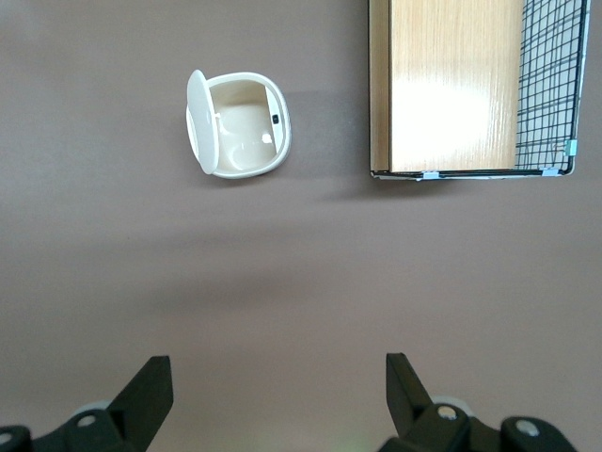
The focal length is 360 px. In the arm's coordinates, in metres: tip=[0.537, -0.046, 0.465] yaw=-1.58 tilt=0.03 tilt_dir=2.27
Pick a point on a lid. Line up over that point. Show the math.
Lid: at (201, 122)
Going straight down, the gripper lands at: (306, 217)
Gap right in the picture: about -0.124 m
Gap up in the picture: about 0.139 m
Picture right, in the arm's axes = (cos(yaw), sin(yaw)) = (cos(-1.58), sin(-1.58)) = (-0.009, -1.000)
Picture up, in the arm's axes = (-sin(yaw), cos(yaw)) = (1.000, -0.009)
Move = gap right * picture right + gap up * picture up = -0.124 * (-0.009, -1.000) + 0.139 * (1.000, -0.009) = (0.140, 0.123) m
Goal = tip + move = (0.537, -0.046) + (0.140, 0.123) = (0.677, 0.077) m
Distance to move = sqrt(0.140^2 + 0.123^2) = 0.186 m
Lined up to begin with (within 0.02 m)? 0.186 >= 0.02, so no
